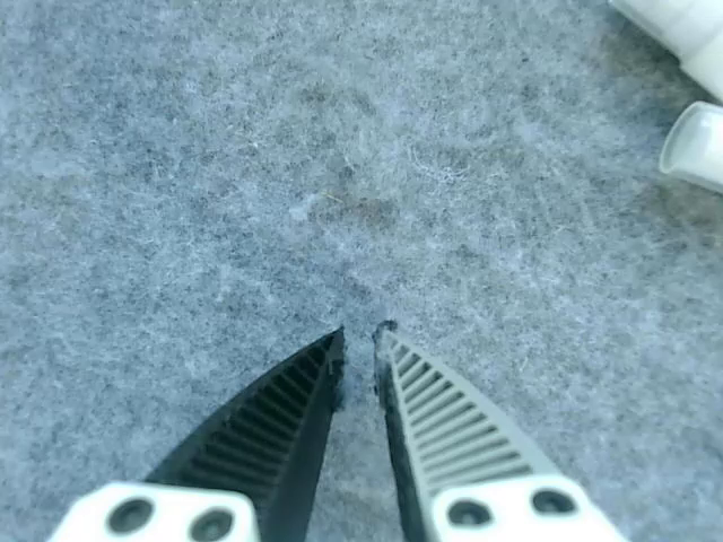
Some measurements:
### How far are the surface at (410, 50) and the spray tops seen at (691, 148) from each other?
About 7.4cm.

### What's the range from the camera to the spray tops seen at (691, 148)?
About 12.3cm.

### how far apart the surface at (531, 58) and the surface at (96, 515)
About 13.5cm.

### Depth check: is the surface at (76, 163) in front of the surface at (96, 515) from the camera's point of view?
No.

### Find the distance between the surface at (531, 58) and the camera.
About 13.3cm.

